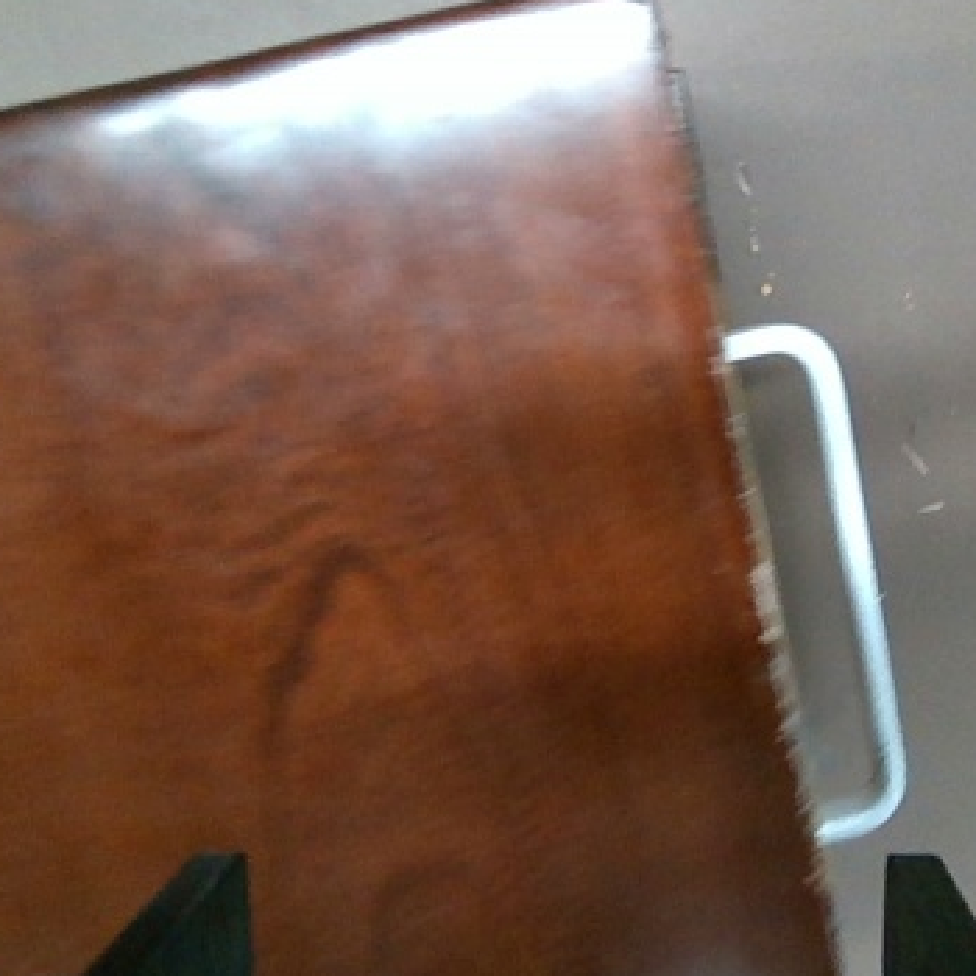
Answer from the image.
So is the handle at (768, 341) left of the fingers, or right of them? Right
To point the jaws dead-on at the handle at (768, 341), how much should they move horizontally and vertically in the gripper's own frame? 0.066 metres right, 0.091 metres up
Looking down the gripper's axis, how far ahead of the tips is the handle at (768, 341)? 0.306 metres
